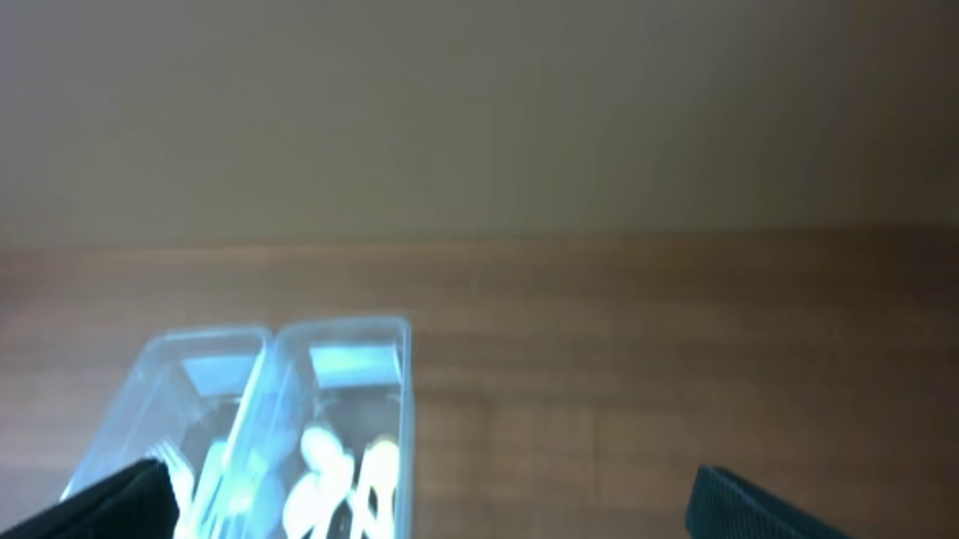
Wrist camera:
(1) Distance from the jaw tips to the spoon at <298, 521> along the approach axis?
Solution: Only counting the approach direction, the spoon at <298, 521> is forward of the fingertip plane by 268mm.
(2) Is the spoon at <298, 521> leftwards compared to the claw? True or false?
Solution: True
